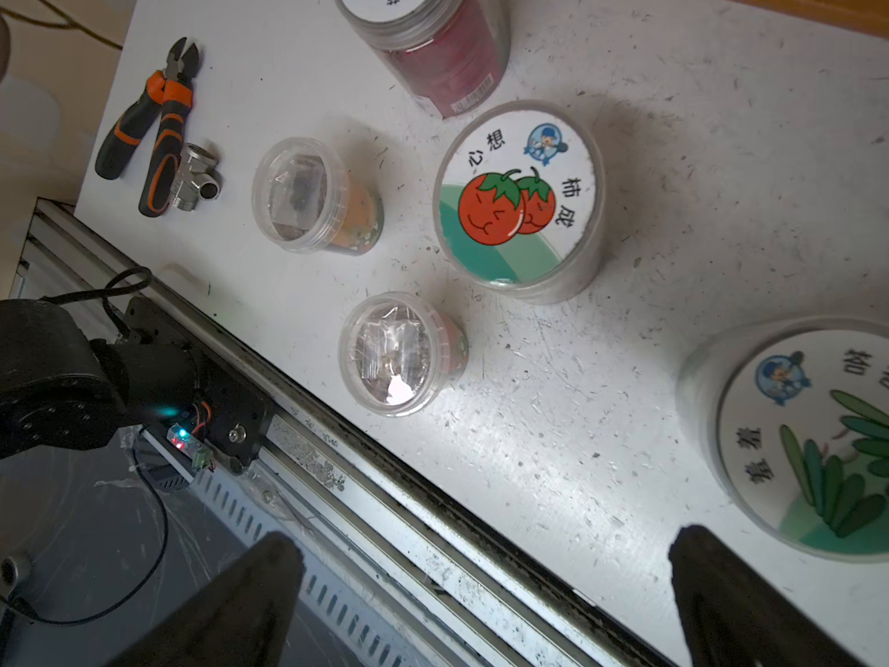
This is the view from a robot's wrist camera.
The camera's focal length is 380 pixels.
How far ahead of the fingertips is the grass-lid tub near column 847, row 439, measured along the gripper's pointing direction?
46 mm.
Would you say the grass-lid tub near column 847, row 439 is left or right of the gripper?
Right.
